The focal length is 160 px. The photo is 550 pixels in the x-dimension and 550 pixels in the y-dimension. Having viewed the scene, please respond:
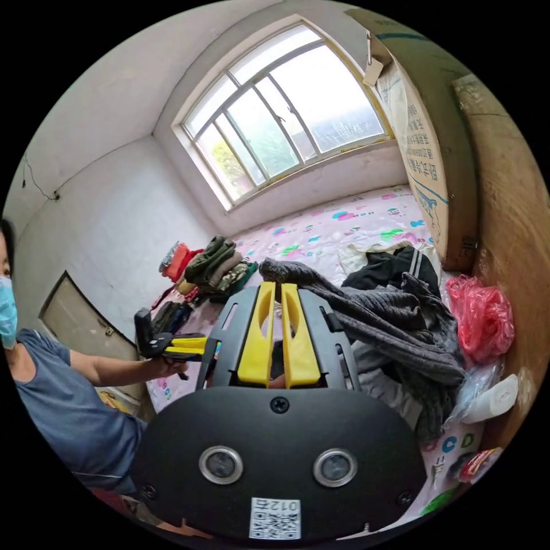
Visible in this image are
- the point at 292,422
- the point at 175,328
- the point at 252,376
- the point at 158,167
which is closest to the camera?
the point at 292,422

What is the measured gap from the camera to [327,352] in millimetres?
68

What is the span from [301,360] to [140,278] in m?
3.328

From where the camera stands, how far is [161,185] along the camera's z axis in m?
2.356

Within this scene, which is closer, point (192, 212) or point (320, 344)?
point (320, 344)

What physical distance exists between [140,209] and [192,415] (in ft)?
11.505

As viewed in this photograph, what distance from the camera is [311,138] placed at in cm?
161.1

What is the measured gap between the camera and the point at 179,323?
134.3cm

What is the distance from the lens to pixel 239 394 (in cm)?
4.7

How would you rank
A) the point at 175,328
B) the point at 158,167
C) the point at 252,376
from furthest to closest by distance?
the point at 158,167
the point at 175,328
the point at 252,376

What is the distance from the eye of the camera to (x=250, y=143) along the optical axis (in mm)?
1978

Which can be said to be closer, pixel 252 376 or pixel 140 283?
pixel 252 376

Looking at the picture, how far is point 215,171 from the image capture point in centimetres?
255.9

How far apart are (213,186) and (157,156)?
1468 millimetres

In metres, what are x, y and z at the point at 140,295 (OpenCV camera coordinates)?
(-2.471, 0.260, 2.307)

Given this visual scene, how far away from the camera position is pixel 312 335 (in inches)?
3.02

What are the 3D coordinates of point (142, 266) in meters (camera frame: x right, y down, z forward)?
(-2.421, -0.266, 2.320)

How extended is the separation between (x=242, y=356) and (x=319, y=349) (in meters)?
0.036

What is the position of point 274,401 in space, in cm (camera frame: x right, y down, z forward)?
(-0.1, 4.1, 4.6)

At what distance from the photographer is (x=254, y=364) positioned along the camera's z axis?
0.064 m

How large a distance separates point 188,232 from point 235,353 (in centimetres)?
359.5

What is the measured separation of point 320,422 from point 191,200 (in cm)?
385.8

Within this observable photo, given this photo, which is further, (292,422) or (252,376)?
(252,376)
